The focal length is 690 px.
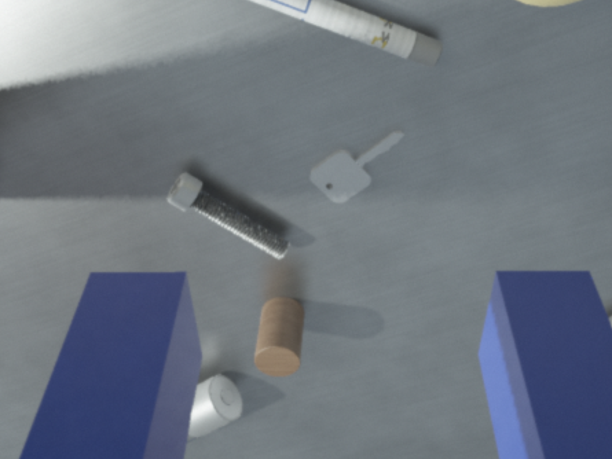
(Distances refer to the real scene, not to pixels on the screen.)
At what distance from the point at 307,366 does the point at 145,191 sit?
170 millimetres

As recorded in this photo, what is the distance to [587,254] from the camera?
402mm

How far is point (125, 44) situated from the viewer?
1.108 feet

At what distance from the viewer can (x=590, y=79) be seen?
13.06 inches

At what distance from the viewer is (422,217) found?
0.392m

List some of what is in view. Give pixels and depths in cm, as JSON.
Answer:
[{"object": "bolt", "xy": [224, 213], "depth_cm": 38.3}, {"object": "battery", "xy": [213, 406], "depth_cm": 46.5}, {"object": "cylinder", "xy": [279, 337], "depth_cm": 41.2}, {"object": "key", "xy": [348, 171], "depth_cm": 37.1}, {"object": "marker", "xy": [332, 15], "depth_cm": 30.8}]

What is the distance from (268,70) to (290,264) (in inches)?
5.02

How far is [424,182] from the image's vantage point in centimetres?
37.7

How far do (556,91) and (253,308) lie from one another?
22.6cm

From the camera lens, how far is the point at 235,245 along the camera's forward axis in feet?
1.357

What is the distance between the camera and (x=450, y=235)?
39.9cm

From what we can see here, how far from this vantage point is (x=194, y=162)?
378mm

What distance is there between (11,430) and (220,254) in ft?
0.837

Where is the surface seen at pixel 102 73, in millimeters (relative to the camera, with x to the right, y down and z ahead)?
(-100, -77, 348)

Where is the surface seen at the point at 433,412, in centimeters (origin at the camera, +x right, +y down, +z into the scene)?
(9.4, 13.5, 50.5)
